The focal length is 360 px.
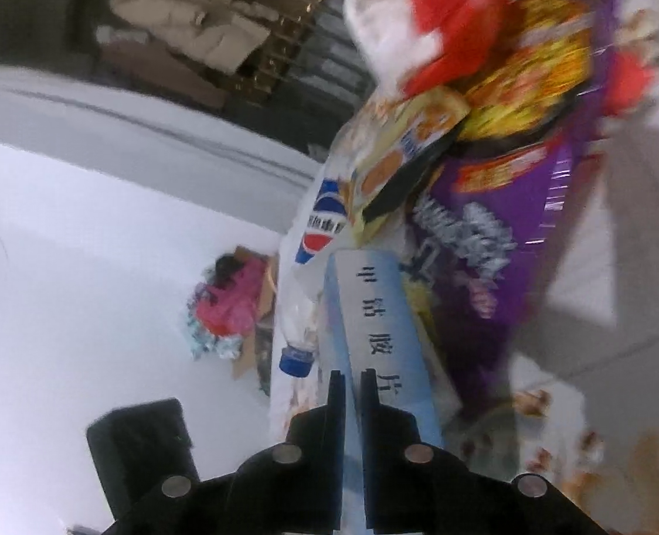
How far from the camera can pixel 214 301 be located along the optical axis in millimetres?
1156

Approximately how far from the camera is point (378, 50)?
215 mm

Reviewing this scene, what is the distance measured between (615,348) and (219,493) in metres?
0.144

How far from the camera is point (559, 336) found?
0.433ft

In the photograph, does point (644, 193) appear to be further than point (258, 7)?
No

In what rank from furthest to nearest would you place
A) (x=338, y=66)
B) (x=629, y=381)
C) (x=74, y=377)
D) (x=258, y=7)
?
(x=338, y=66), (x=258, y=7), (x=74, y=377), (x=629, y=381)

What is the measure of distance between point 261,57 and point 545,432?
208.2 centimetres

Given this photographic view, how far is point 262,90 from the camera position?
73.54 inches

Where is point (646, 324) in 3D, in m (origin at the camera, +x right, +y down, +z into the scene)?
(0.119, 0.019, 0.095)

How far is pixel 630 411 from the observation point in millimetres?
89

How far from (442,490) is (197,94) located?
71.91 inches

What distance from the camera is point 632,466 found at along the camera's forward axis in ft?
0.261

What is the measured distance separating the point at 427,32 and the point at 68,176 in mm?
1262

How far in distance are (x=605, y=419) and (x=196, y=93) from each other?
72.39 inches

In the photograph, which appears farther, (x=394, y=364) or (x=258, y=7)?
(x=258, y=7)

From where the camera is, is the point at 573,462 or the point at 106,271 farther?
the point at 106,271

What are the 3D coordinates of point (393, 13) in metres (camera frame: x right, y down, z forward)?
(0.039, -0.174, 0.197)

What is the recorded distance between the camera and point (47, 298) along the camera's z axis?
111.5cm

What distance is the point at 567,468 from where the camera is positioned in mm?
105

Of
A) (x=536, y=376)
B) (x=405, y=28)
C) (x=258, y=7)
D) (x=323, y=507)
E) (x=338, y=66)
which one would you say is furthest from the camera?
(x=338, y=66)

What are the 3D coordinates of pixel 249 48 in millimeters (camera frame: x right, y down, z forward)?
(-390, -1037, 1452)

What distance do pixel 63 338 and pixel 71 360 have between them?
0.094 meters

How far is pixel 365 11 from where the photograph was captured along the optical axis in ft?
0.680
